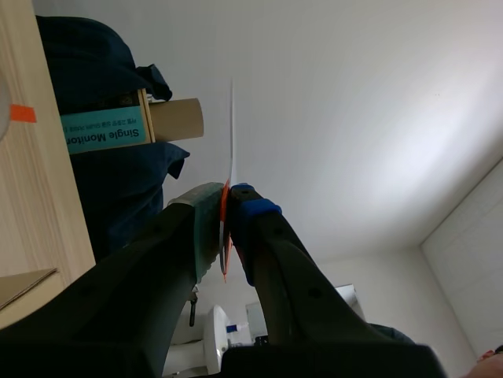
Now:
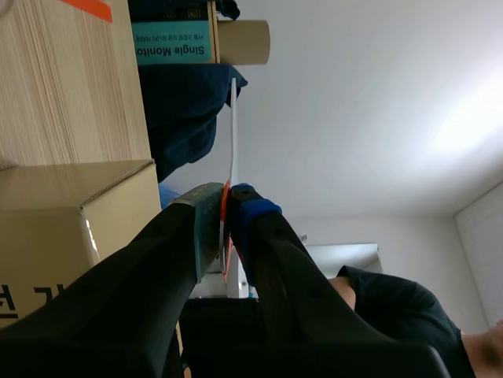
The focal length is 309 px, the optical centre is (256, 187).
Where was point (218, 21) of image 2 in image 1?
[151, 104]
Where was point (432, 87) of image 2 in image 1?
[370, 132]
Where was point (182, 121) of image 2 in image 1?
[123, 200]
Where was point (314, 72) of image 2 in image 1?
[261, 131]
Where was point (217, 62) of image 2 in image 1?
[152, 141]
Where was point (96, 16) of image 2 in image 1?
[17, 120]
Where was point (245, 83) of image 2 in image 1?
[187, 154]
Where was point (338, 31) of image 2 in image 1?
[275, 94]
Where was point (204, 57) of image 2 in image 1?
[139, 139]
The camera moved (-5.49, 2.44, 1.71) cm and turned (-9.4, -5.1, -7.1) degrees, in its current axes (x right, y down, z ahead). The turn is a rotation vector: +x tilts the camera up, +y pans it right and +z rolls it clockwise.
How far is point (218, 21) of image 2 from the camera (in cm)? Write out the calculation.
Same point in image 1: (151, 104)
Lens distortion: small
Without the rotation = (151, 104) rotated by (9.4, 5.1, 7.1) degrees = (190, 38)
Shift in x = 190 - 218 = -28 px
Pixels from centre = 190 - 256 = -66 px
Depth = (focal length · move right - pixels from centre · move ahead) / shift = (309 · (-5.49) - (-66) · 1.71) / (-28) = (-1696.41 - (-112.86)) / (-28) = -1583.55 / (-28) = 56.6 cm
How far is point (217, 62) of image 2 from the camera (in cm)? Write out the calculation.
Same point in image 1: (152, 141)
Lens distortion: small
Without the rotation = (152, 141) rotated by (9.4, 5.1, 7.1) degrees = (188, 78)
Shift in x = 188 - 217 = -29 px
Pixels from centre = 188 - 256 = -68 px
Depth = (focal length · move right - pixels from centre · move ahead) / shift = (309 · (-5.49) - (-68) · 1.71) / (-29) = (-1696.41 - (-116.28)) / (-29) = -1580.13 / (-29) = 54.5 cm
